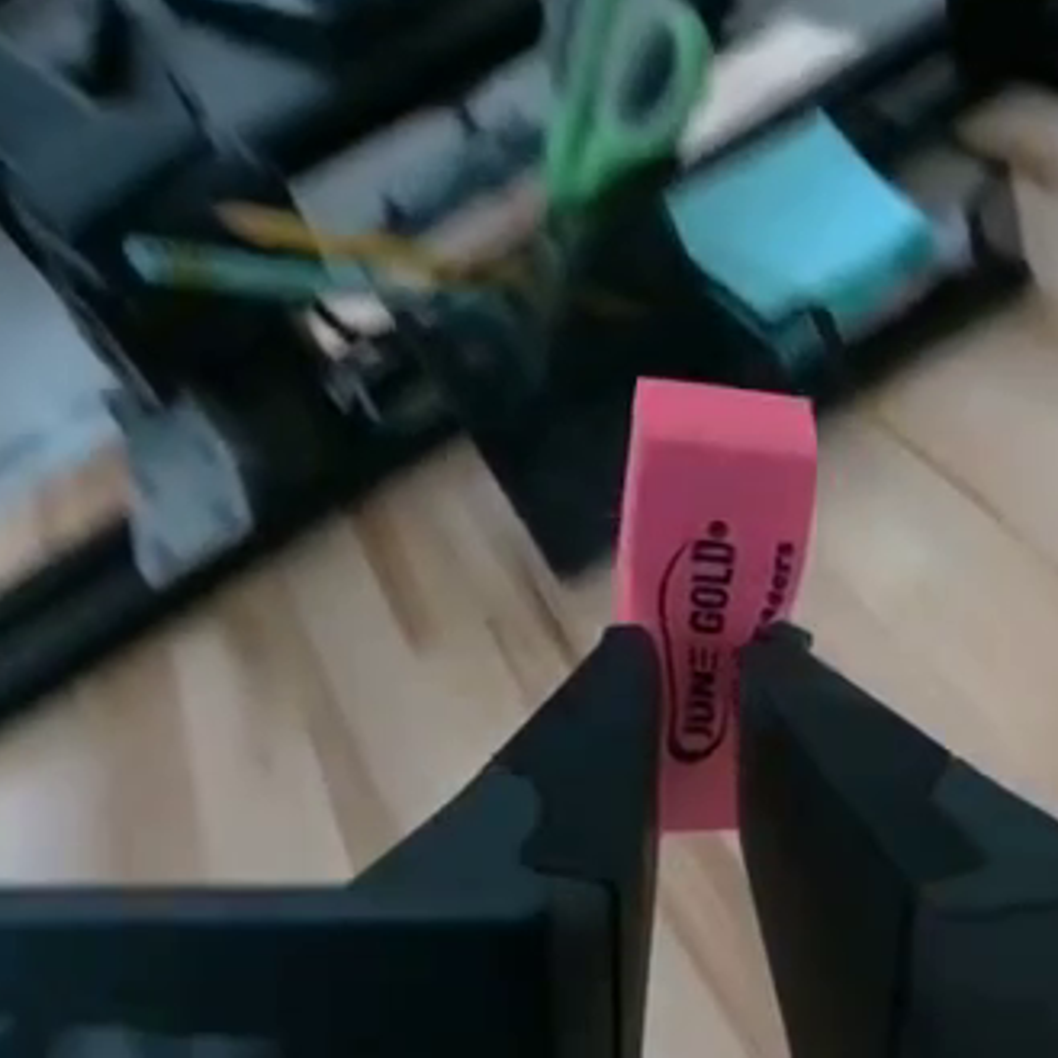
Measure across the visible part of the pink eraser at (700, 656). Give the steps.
Actual span ≈ 4.5 cm
Edges: (680, 830), (731, 389)
Apparent span = √((731 − 680)² + (830 − 389)²) = 444 px
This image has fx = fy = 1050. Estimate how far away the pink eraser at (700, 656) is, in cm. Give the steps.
Depth = focal length × actual span / apparent span = 1050 × 4.5 / 444 = 10.6 cm
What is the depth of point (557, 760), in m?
0.074
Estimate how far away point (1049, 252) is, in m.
0.394
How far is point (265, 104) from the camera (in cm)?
36.1
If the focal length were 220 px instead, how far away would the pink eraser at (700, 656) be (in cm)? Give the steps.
Depth = focal length × actual span / apparent span = 220 × 4.5 / 444 = 2.2 cm
